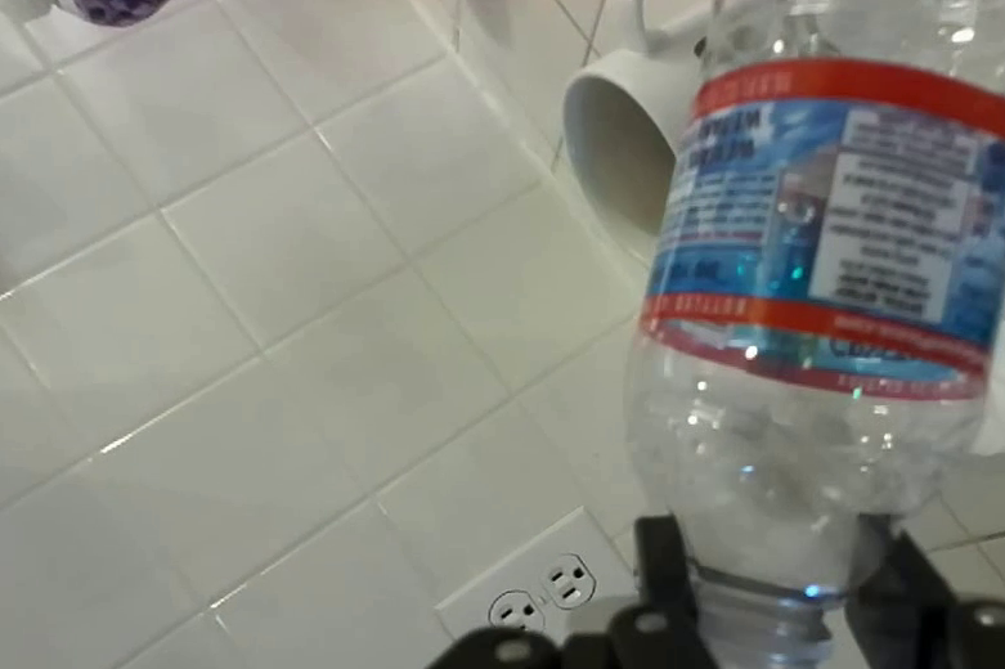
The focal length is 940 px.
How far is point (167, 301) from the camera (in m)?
0.570
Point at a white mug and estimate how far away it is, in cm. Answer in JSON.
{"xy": [606, 133], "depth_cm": 37.4}
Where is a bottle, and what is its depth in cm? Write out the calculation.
Location: (817, 322)
Opposite edges: (648, 283), (988, 359)
Size in the image = sqrt((988 - 648)^2 + (359 - 283)^2) = 348 px
True size: about 5.4 cm
Depth = focal length * true size / size in the image = 940 * 5.4 / 348 = 14.6 cm
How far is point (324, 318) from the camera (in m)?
0.587
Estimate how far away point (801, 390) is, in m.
0.138
